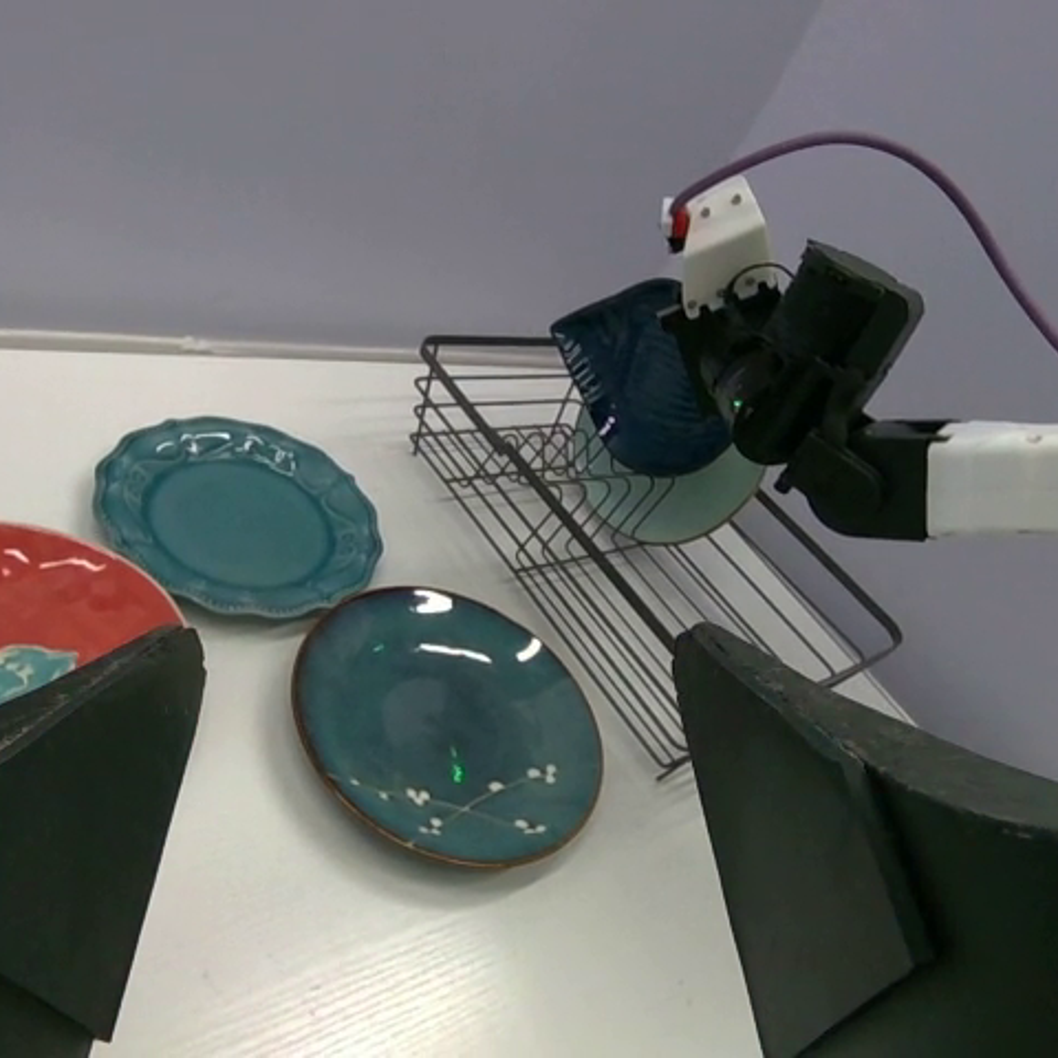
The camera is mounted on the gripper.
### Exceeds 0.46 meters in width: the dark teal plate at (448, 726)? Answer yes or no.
no

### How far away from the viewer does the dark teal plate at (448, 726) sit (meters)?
Its depth is about 0.569 meters.

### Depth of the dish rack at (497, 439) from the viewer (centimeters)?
Estimated at 67.8 centimeters.

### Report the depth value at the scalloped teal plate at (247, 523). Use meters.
Looks like 0.628 meters.

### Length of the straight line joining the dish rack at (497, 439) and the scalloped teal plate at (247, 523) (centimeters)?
I'd say 20.1 centimeters.

